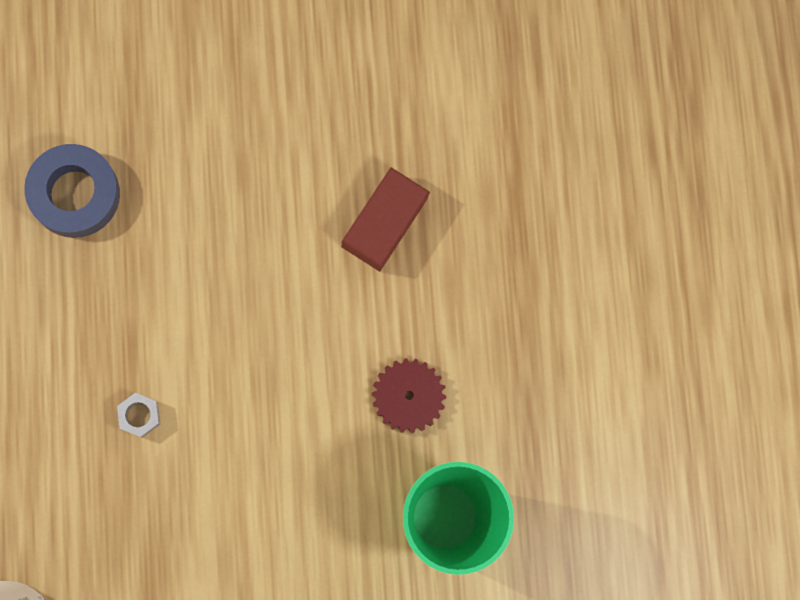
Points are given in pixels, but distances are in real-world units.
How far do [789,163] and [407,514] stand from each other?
1.263ft

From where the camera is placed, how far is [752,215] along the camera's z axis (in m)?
0.96

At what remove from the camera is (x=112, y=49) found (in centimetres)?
95.3

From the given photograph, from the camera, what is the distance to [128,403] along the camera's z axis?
2.962 ft

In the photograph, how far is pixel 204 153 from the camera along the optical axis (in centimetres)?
94.5

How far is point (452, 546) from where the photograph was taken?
2.990 feet

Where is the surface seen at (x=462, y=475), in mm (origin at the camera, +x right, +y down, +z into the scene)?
(40, 111, 863)

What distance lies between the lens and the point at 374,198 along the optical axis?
0.92 meters

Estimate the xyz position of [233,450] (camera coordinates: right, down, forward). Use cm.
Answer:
(-11.2, 10.1, 91.6)

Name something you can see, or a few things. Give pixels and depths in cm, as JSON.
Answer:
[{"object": "cup", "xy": [458, 518], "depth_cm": 91.4}, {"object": "block", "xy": [385, 219], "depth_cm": 92.0}]

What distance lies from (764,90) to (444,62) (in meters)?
0.23

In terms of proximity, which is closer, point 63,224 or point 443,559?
point 443,559

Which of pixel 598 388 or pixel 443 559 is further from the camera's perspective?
pixel 598 388

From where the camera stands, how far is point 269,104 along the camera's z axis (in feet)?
3.13

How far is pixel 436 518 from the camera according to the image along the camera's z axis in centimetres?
91.3

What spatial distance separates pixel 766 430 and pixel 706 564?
10.2cm

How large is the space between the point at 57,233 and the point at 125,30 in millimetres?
153
